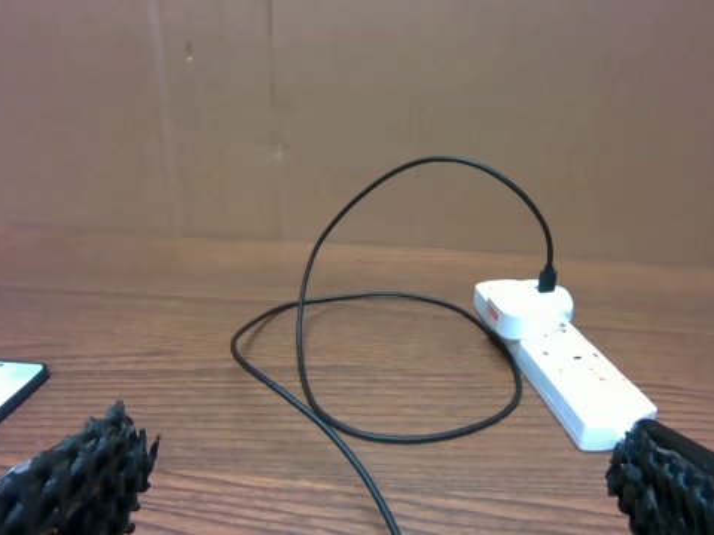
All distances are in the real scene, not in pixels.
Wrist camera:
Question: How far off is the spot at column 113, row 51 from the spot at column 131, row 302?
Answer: 30.4 centimetres

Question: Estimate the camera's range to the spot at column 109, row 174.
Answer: 64.9 centimetres

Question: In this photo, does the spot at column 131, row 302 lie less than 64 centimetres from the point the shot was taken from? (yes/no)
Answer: yes

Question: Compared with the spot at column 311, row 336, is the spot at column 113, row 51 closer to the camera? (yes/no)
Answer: no

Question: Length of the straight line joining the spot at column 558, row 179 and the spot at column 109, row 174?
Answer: 57.1 centimetres

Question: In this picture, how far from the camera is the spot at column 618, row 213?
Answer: 57.4 centimetres

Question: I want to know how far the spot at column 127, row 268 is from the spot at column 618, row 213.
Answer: 59.0 centimetres

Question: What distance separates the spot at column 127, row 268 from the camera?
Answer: 57.3 centimetres

